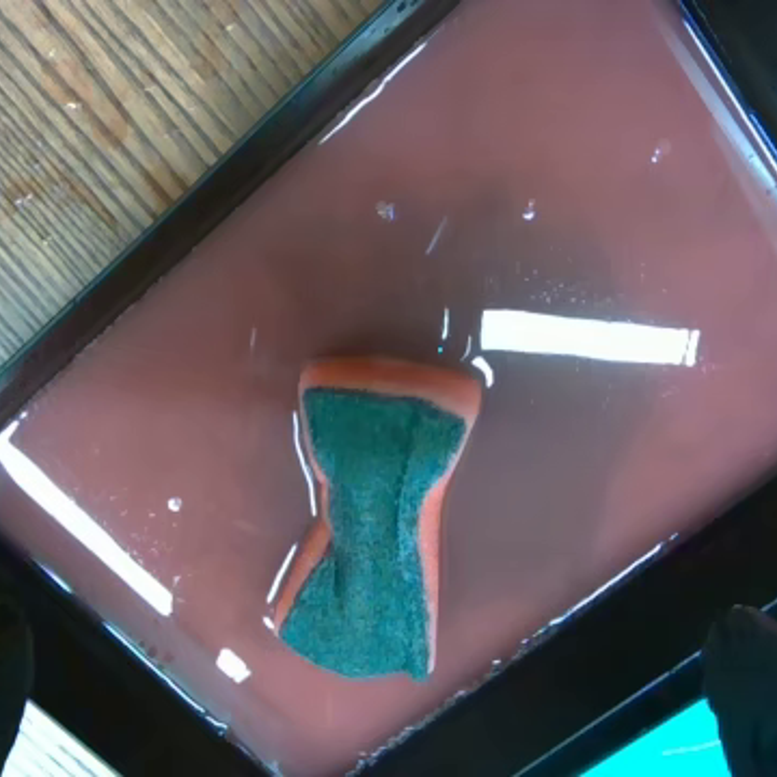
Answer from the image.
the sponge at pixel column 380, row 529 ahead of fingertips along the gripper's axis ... 92mm
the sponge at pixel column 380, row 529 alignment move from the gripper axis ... 3mm to the right, then 52mm down
